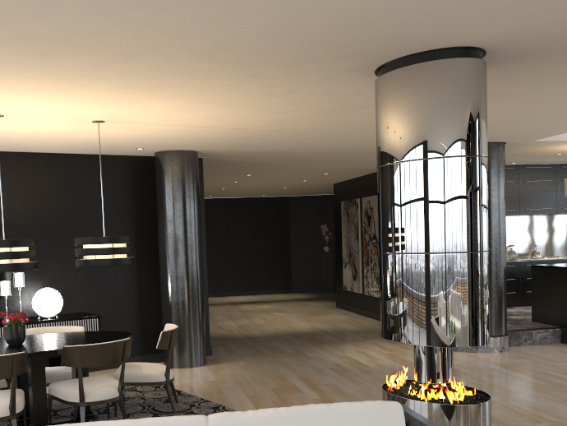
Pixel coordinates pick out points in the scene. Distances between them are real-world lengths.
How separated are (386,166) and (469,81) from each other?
0.75 metres

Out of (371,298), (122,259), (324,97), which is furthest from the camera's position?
(371,298)

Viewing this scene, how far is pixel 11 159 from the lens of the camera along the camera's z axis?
859 cm

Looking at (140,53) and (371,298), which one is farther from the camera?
(371,298)

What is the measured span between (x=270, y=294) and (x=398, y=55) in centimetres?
1595

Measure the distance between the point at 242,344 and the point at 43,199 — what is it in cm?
377

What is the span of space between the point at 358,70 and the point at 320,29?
1.08 m

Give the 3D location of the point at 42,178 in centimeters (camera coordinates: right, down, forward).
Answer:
(-292, -42, 878)

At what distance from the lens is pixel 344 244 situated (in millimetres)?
15314

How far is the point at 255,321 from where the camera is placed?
13.8 metres

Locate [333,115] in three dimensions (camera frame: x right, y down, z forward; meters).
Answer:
(0.46, -0.90, 6.95)

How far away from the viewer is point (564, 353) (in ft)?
30.5

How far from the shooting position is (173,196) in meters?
9.07

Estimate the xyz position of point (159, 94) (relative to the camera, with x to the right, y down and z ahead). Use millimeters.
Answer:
(-949, -896, 5652)

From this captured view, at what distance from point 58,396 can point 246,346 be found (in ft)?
16.2

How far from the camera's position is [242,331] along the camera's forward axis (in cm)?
1240

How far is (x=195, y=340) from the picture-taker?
9.07 m

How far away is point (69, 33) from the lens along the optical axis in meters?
3.93

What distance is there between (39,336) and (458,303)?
4020mm

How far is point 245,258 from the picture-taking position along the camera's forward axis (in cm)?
2023

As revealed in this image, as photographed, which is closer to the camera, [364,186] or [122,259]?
[122,259]

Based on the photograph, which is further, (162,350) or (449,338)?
(162,350)

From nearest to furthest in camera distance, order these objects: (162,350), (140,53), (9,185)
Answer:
1. (140,53)
2. (9,185)
3. (162,350)
